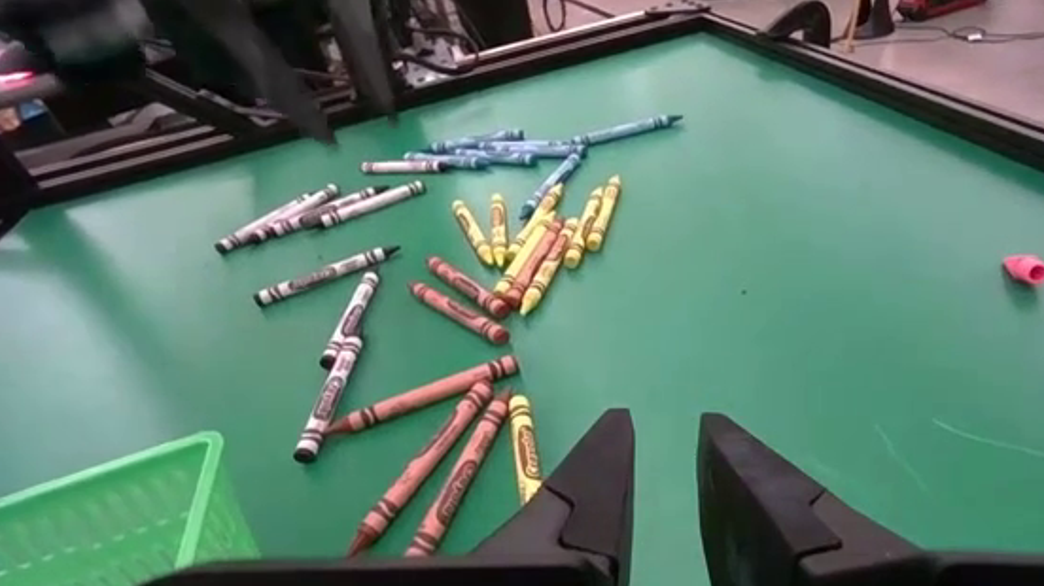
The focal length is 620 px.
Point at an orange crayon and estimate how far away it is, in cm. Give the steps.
Position in the image: (496, 369)
Edges: (326, 432), (518, 361)
Apparent size = √((518 − 326)² + (432 − 361)²) = 205 px
True size ≈ 9.2 cm
Depth = focal length × true size / apparent size = 620 × 9.2 / 205 = 27.8 cm
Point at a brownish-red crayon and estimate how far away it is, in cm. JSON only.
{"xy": [424, 462], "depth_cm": 25.5}
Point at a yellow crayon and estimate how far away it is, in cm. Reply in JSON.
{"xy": [521, 409], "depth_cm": 27.3}
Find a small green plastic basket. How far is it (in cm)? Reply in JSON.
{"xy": [139, 518], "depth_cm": 20.7}
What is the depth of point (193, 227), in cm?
50.5
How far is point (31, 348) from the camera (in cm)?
39.2
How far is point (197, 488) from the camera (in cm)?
19.1
